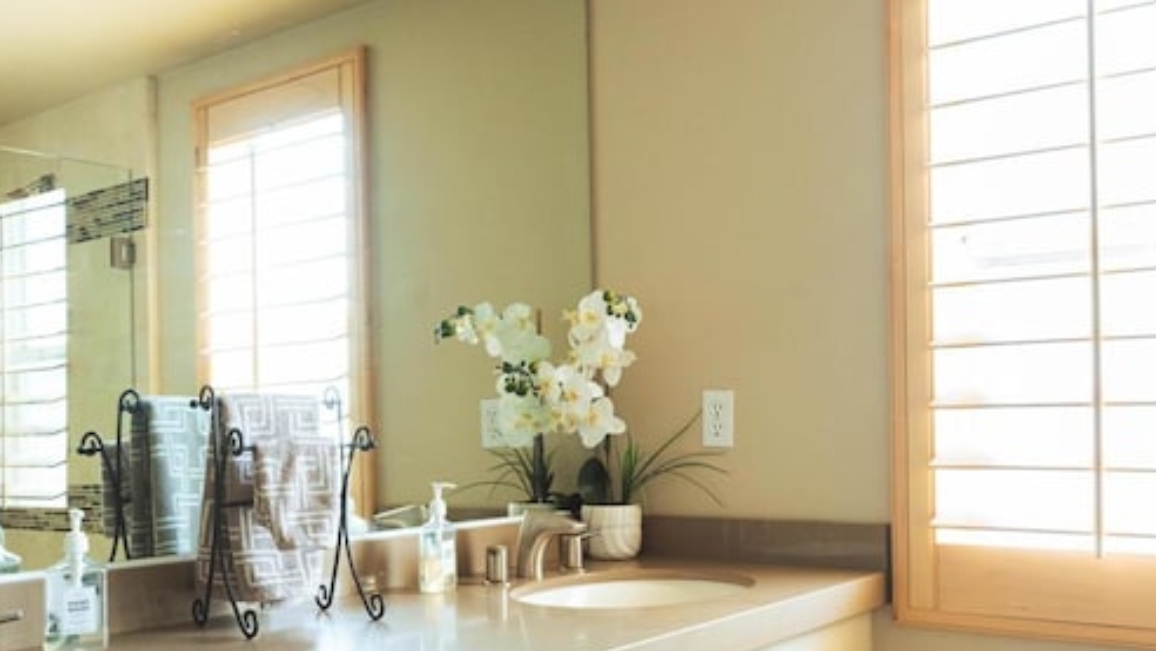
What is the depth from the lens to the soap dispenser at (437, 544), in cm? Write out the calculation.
Opposite edges: (438, 481), (437, 593)
Real size across the view: about 19.2 cm
Apparent size = sqrt((438 - 437)^2 + (593 - 481)^2) = 112 px
Focal length: about 1130 px
Depth = focal length * real size / apparent size = 1130 * 19.2 / 112 = 193.7 cm
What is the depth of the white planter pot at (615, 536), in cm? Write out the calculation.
Opposite edges: (581, 519), (643, 519)
Real size across the view: about 12.7 cm
Apparent size = 643 - 581 = 62 px
Depth = focal length * real size / apparent size = 1130 * 12.7 / 62 = 231.5 cm
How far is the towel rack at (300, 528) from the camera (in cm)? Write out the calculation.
Opposite edges: (254, 393), (254, 639)
Real size across the view: about 34.0 cm
Apparent size = 639 - 393 = 246 px
Depth = focal length * real size / apparent size = 1130 * 34.0 / 246 = 156.2 cm
